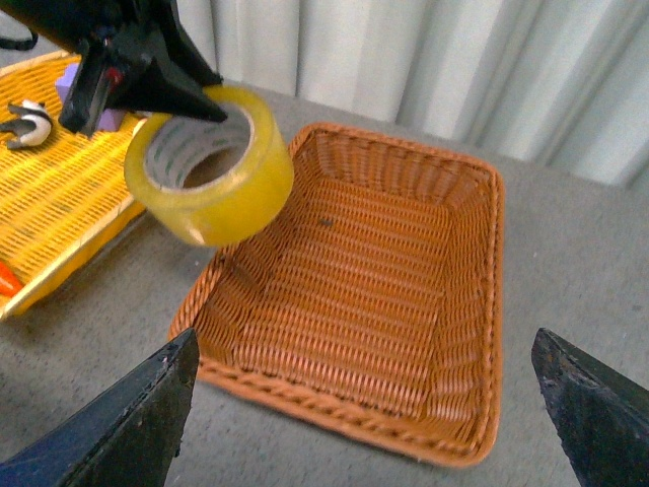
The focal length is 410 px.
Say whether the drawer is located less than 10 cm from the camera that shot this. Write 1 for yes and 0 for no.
Drawer not found

